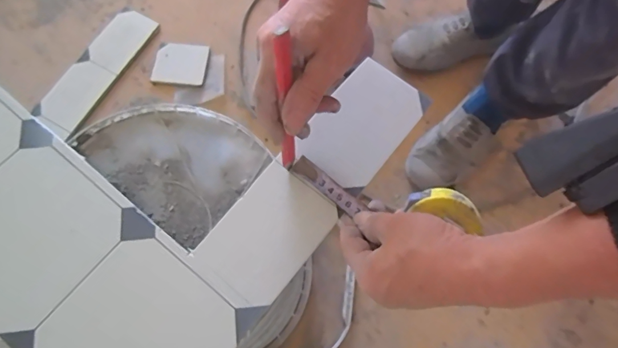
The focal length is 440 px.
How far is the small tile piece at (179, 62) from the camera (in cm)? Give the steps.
Endpoints: (154, 64), (207, 64)
True span ≈ 10.2 cm
Span in pixels = 207 − 154 = 53 px
Distance = focal length × true span / span in pixels = 440 × 10.2 / 53 = 84.7 cm
